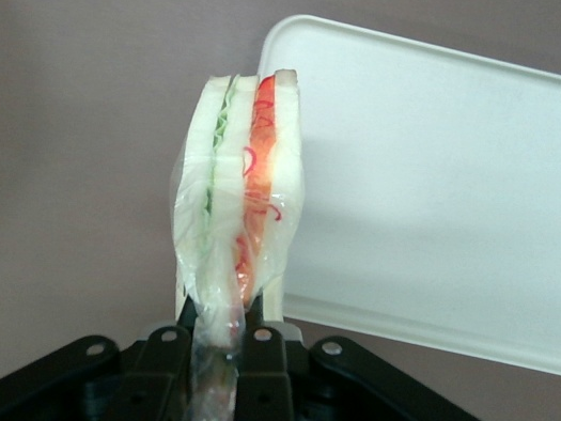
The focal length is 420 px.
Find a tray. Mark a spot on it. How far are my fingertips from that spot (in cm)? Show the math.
Where the fingertips would meet: pixel (228, 302), depth ~ 16.3 cm
Tray: pixel (447, 236), depth ~ 37.9 cm
Forward = object depth - fingertip depth = 37.9 - 16.3 = 21.6 cm
Right of the fingertips ~ 18.4 cm
Down from the fingertips ~ 0.9 cm
Distance = sqrt(forward**2 + right**2 + down**2) = sqrt(21.6**2 + 18.4**2 + 0.9**2) = 28.4 cm
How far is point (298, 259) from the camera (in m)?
0.380
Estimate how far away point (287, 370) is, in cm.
10.6
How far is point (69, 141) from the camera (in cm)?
37.2
